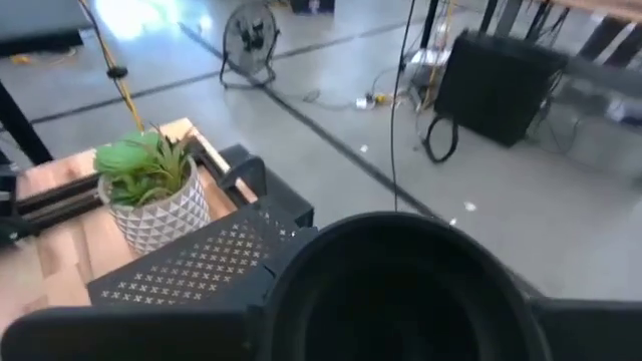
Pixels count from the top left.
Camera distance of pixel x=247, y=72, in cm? 251.4cm
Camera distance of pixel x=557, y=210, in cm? 185.4cm
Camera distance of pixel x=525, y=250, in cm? 164.7cm
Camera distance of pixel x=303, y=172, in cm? 192.2cm
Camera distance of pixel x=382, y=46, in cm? 334.1cm
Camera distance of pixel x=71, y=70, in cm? 267.7cm
